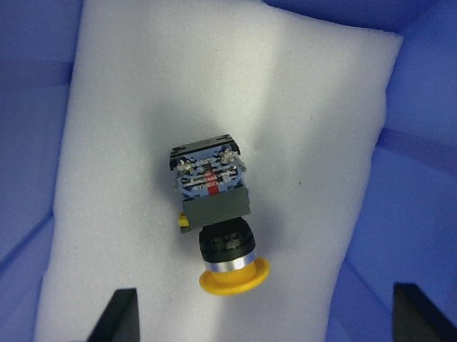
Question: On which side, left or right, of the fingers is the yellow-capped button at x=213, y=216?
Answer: Left

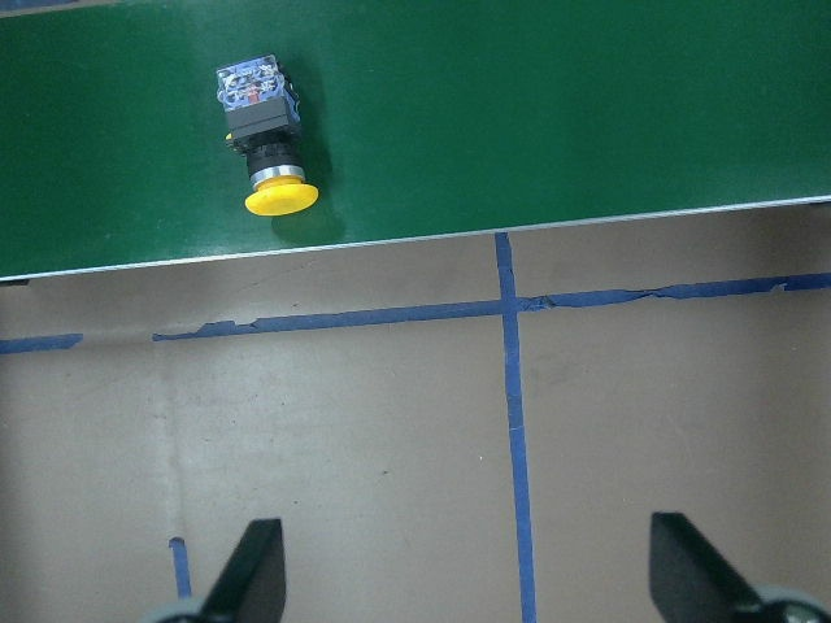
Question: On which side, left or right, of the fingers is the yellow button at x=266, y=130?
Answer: Left

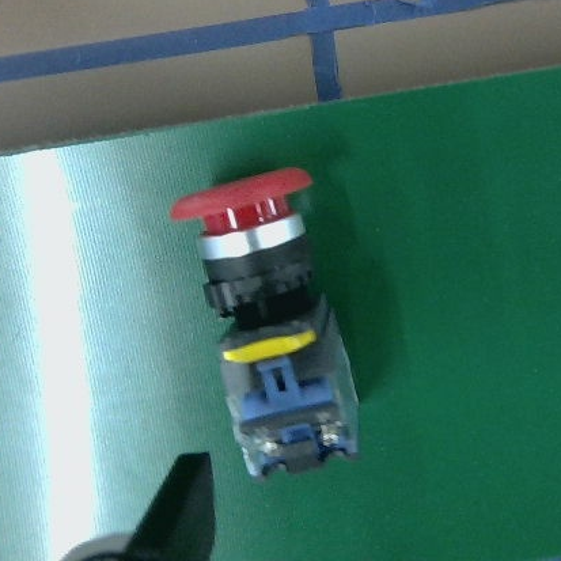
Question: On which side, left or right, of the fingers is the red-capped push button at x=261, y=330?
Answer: Left

